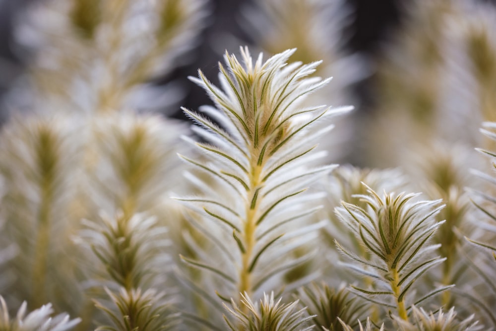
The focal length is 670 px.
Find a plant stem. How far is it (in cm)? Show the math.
Pixel: (250, 230)
Endpoints: (242, 293), (256, 159)
Size in the image = √((256 − 242)² + (293 − 159)²) = 135 px
Actual size ≈ 5.0 cm
Depth = focal length × actual size ÷ size in the image = 670 × 5.0 ÷ 135 = 24.8 cm
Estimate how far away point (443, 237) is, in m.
0.272
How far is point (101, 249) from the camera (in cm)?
26.4
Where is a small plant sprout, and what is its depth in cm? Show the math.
Pixel: (393, 245)
Endpoints: (385, 192), (401, 318)
Size in the image = √((401 − 385)² + (318 − 192)²) = 127 px
Actual size ≈ 4.3 cm
Depth = focal length × actual size ÷ size in the image = 670 × 4.3 ÷ 127 = 22.7 cm
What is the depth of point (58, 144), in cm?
31.1
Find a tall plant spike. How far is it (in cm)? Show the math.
Pixel: (258, 167)
Endpoints: (246, 294), (270, 58)
Size in the image = √((270 − 246)² + (294 − 58)²) = 237 px
Actual size ≈ 8.7 cm
Depth = focal length × actual size ÷ size in the image = 670 × 8.7 ÷ 237 = 24.6 cm
